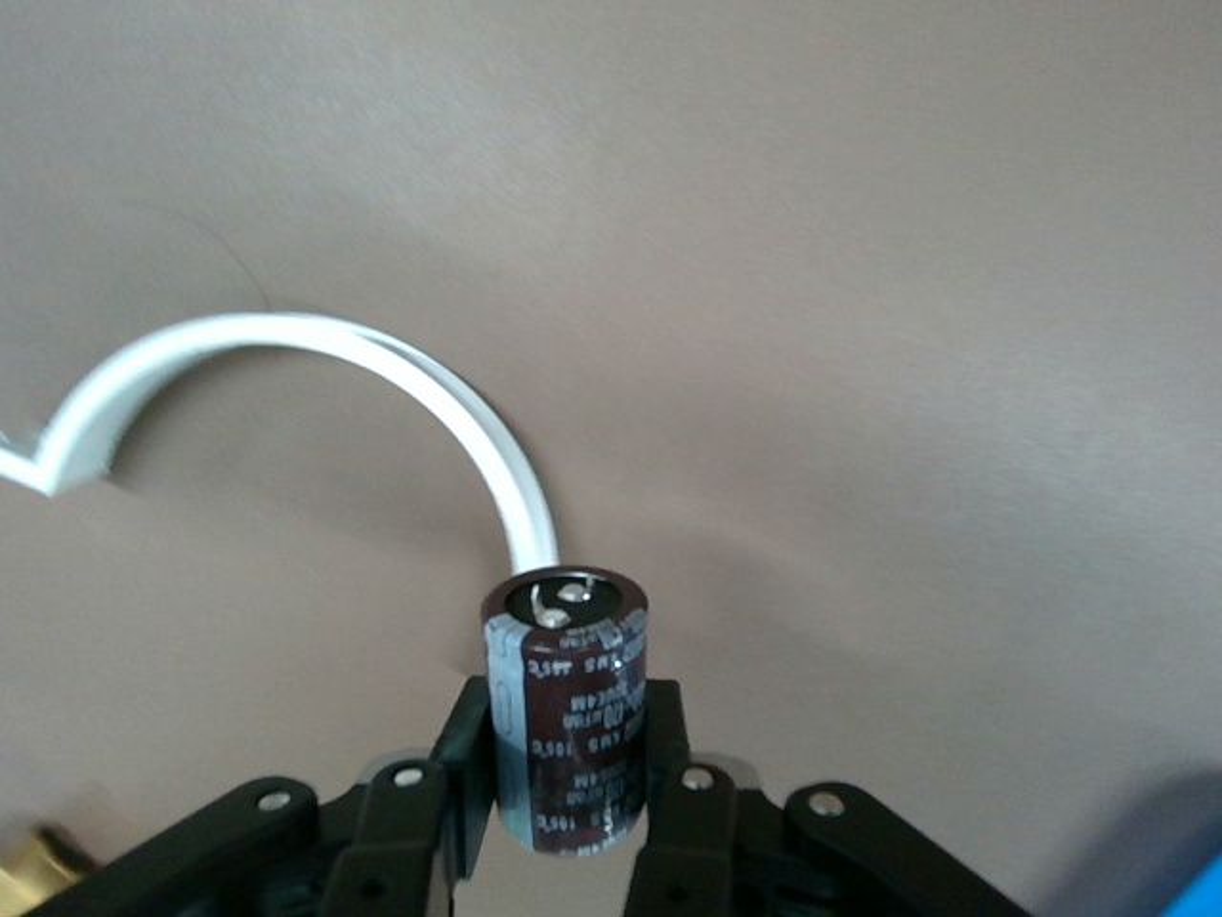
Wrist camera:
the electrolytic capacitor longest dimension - 52mm.
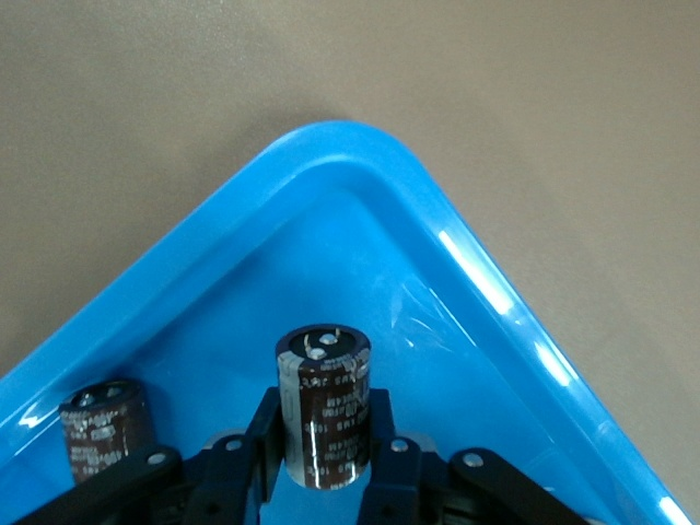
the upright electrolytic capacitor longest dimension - 52mm.
